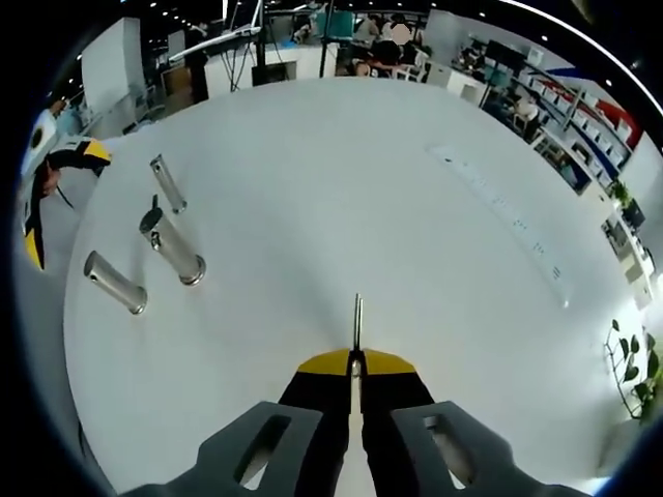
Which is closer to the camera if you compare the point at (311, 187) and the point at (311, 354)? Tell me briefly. The point at (311, 354), I think.
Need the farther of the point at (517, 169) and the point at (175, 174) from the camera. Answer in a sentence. The point at (517, 169) is the farther one.
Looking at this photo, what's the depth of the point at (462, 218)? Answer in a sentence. I'd say 21.2 centimetres.
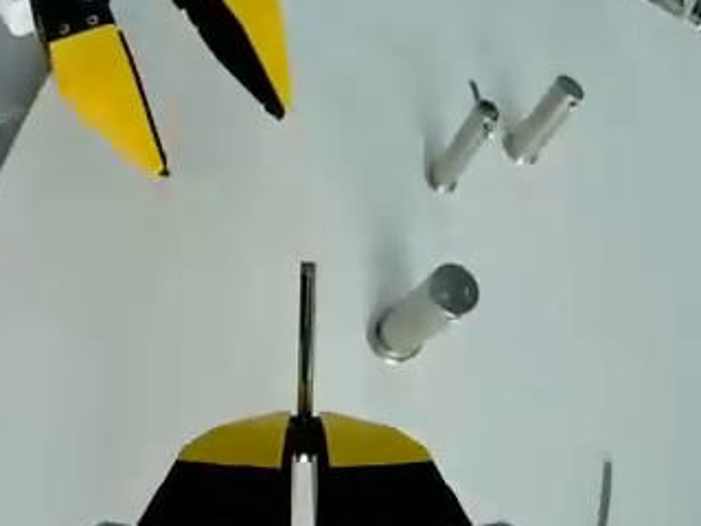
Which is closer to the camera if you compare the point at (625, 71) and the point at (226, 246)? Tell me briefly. The point at (226, 246), I think.
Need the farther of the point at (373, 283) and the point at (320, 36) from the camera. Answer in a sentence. The point at (320, 36) is the farther one.
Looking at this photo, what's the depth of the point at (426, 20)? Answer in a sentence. I'd say 32.6 centimetres.
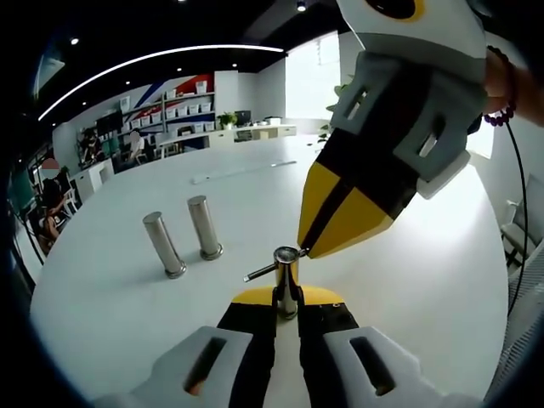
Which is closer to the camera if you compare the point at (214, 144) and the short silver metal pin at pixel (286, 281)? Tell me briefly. The short silver metal pin at pixel (286, 281), I think.
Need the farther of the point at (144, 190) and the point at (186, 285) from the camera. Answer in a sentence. The point at (144, 190) is the farther one.
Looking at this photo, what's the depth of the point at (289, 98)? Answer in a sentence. I'd say 377.9 centimetres.
